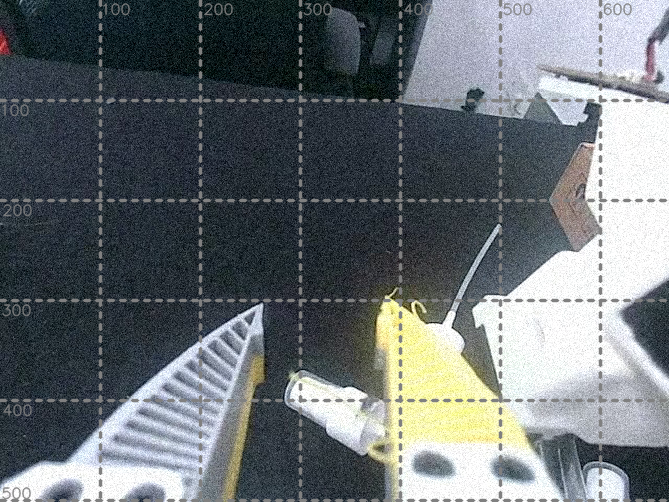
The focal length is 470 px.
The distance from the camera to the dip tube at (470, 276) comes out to 323 mm.
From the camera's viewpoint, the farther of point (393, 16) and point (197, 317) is point (393, 16).
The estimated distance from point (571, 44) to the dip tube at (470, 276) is 1403 mm.
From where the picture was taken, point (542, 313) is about 122 mm away.
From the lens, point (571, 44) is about 1411 mm away.
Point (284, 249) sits 319 mm from the camera.
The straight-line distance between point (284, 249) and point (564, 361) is 225 mm.
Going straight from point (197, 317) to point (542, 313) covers 195 mm.
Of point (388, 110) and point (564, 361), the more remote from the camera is point (388, 110).
